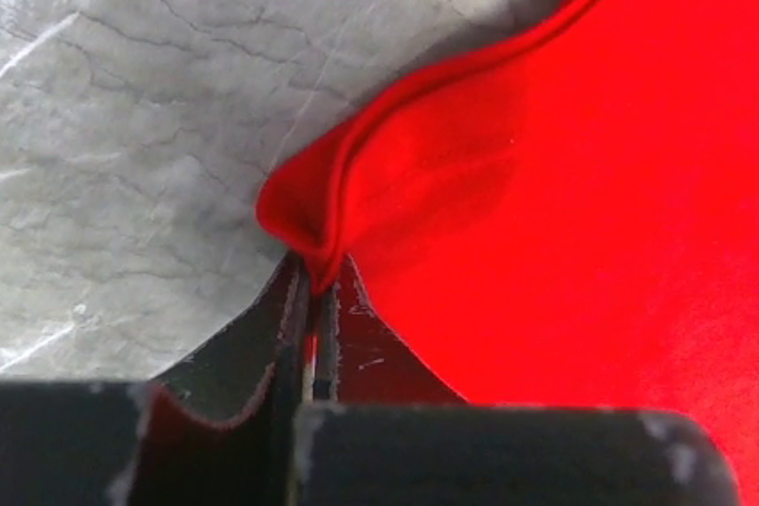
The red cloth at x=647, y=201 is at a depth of 6 inches.
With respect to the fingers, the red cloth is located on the right.
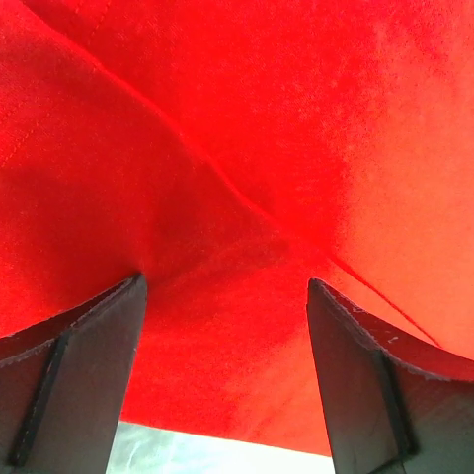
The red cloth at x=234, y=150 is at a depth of 5 inches.
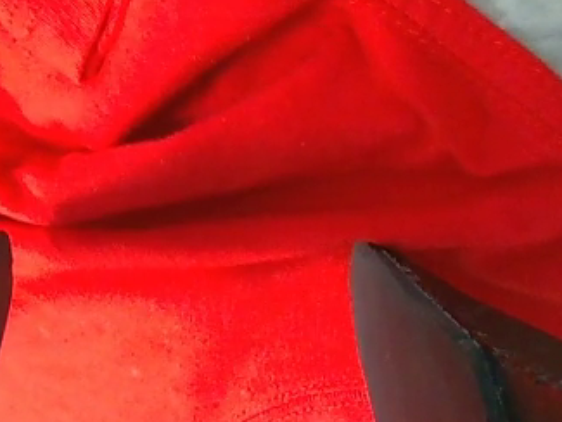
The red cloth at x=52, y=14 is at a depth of 5 inches.
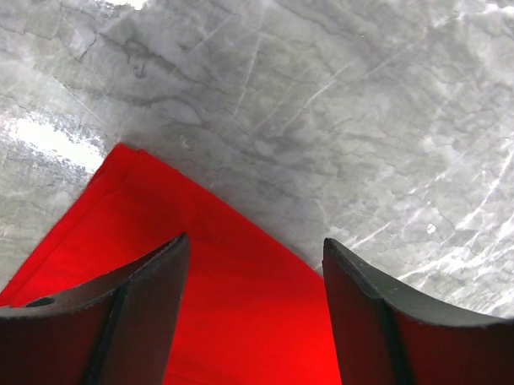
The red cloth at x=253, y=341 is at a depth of 8 inches.
